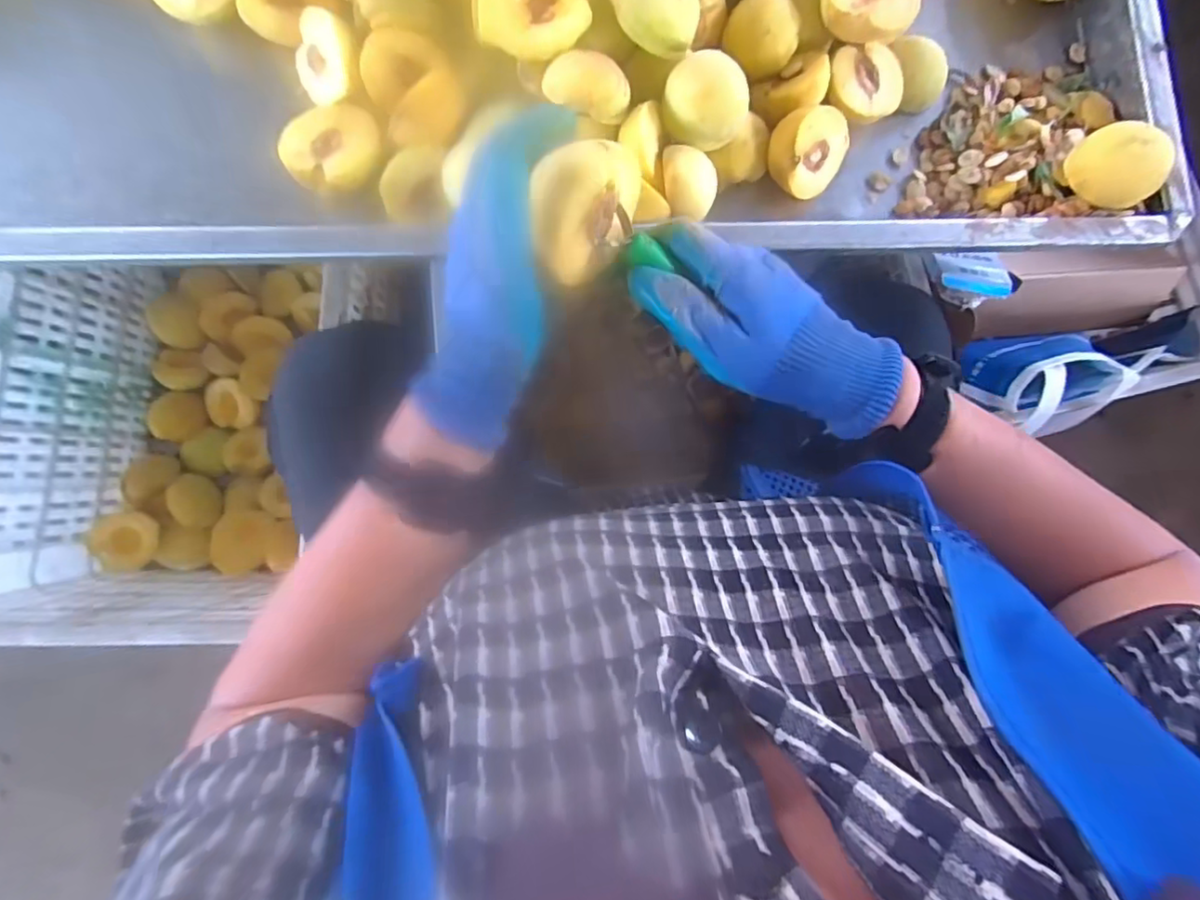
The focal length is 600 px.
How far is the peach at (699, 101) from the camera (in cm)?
44.7
